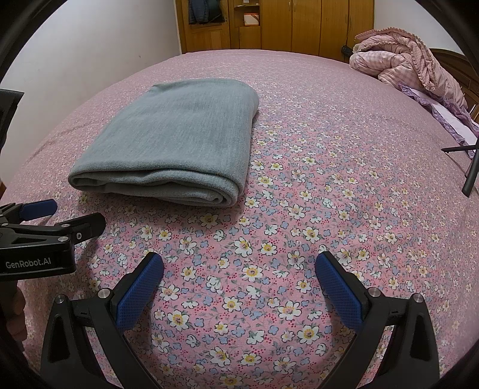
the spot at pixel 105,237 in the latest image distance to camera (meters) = 0.12
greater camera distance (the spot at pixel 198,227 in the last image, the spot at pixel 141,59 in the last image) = spot at pixel 141,59 in the last image
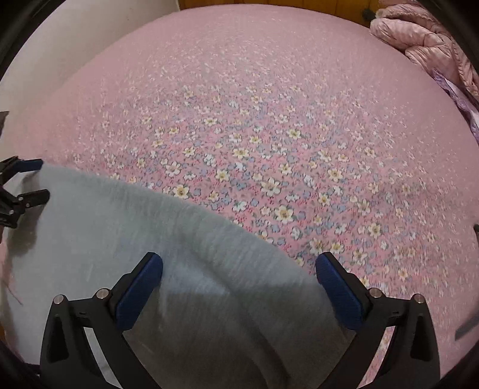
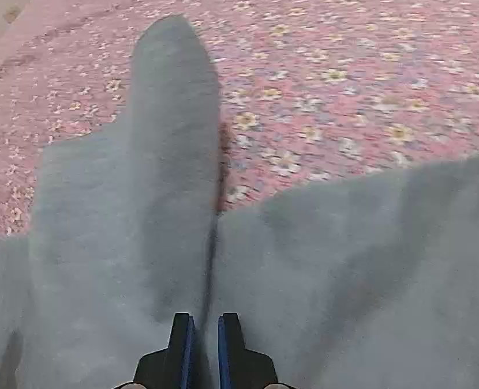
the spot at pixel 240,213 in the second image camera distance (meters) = 0.12
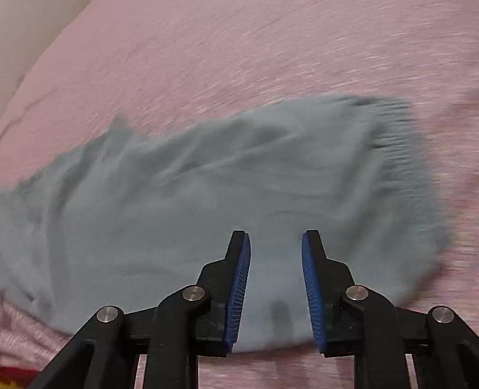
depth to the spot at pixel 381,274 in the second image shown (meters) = 0.10
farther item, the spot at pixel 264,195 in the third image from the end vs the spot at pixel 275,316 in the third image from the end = spot at pixel 264,195 in the third image from the end
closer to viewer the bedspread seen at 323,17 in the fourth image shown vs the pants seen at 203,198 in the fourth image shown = pants
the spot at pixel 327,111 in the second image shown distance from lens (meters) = 0.17
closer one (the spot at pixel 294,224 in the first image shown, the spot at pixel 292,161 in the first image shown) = spot at pixel 294,224 in the first image shown
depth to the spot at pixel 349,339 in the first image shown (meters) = 0.07
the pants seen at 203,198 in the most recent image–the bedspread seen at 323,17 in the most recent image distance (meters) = 0.29
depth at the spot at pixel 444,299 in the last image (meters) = 0.15
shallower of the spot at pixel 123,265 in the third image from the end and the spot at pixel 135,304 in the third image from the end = spot at pixel 135,304 in the third image from the end
